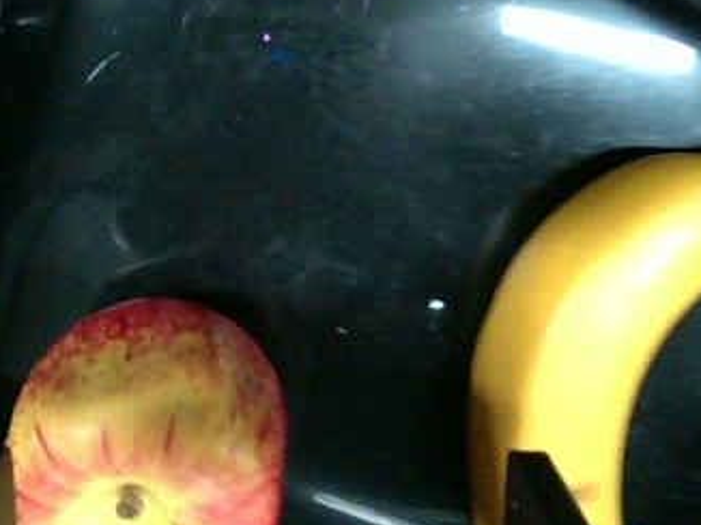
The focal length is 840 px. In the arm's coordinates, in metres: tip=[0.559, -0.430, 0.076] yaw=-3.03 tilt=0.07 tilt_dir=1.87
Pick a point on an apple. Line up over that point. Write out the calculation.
Apple: pixel (149, 418)
Spot straight below the gripper: (264, 444)
Gap right in the picture ≈ -0.024 m
Gap up in the picture ≈ 0.009 m
Picture right, in the arm's axes = (cos(yaw), sin(yaw)) = (cos(-3.03), sin(-3.03)) = (-0.994, -0.111)
Picture up, in the arm's axes = (-sin(yaw), cos(yaw)) = (0.111, -0.994)
Move = gap right · picture right + gap up · picture up = -0.024 · (-0.994, -0.111) + 0.009 · (0.111, -0.994) = (0.025, -0.006) m
Target = tip + move = (0.559, -0.430) + (0.025, -0.006) = (0.584, -0.436) m
Distance to move = √(0.025² + (-0.006)²) = 0.026 m
Lined up before the move (within 0.02 m)? 0.026 ≥ 0.02, so no
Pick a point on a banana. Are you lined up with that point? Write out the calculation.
Banana: pixel (609, 274)
Spot straight below the gripper: (264, 444)
Gap right in the picture ≈ 0.083 m
Gap up in the picture ≈ 0.032 m
Picture right, in the arm's axes = (cos(yaw), sin(yaw)) = (cos(-3.03), sin(-3.03)) = (-0.994, -0.111)
Picture up, in the arm's axes = (-sin(yaw), cos(yaw)) = (0.111, -0.994)
Move = gap right · picture right + gap up · picture up = 0.083 · (-0.994, -0.111) + 0.032 · (0.111, -0.994) = (-0.079, -0.041) m
Target = tip + move = (0.559, -0.430) + (-0.079, -0.041) = (0.480, -0.471) m
Distance to move = √((-0.079)² + (-0.041)²) = 0.089 m
Lined up (within 0.02 m)? 0.089 ≥ 0.02, so no
